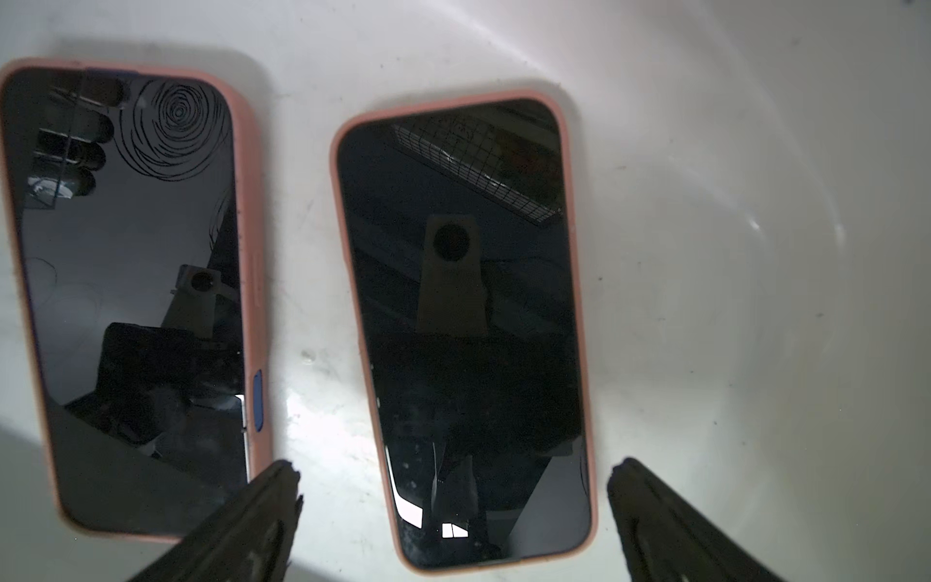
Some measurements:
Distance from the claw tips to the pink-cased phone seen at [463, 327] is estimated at 0.042 meters.
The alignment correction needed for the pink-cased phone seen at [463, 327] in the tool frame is 0.002 meters right and 0.027 meters up.
